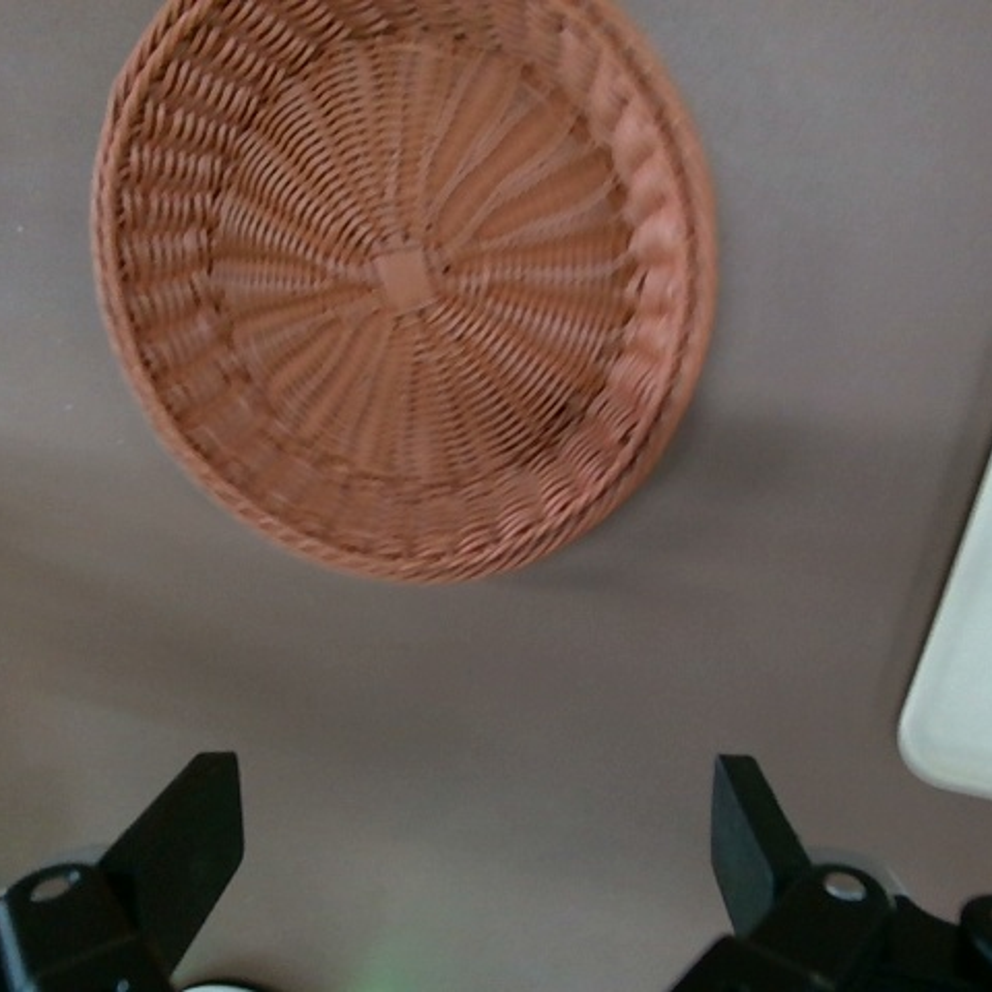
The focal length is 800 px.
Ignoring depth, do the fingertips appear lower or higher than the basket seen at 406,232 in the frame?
lower
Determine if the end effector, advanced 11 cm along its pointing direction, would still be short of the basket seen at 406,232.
yes
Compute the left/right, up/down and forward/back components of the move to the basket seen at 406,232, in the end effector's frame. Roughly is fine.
5 cm to the left, 15 cm up, 26 cm forward
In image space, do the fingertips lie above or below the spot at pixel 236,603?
below
